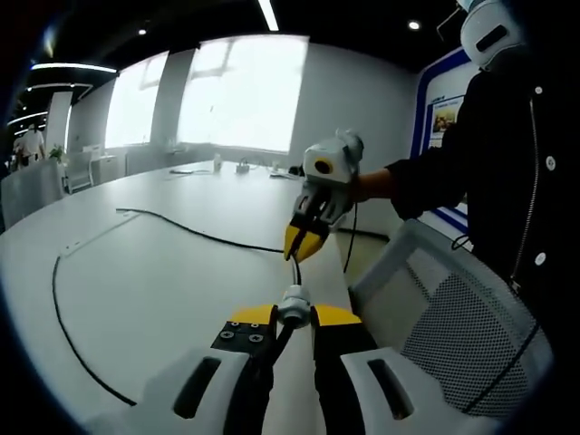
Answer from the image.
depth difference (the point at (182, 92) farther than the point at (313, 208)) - 174.1 cm
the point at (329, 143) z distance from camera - 25.3 cm
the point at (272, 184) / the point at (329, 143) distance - 88.7 cm
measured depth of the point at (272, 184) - 111.5 cm
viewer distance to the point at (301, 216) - 28.7 cm
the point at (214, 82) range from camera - 201.1 cm
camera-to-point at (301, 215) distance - 28.8 cm
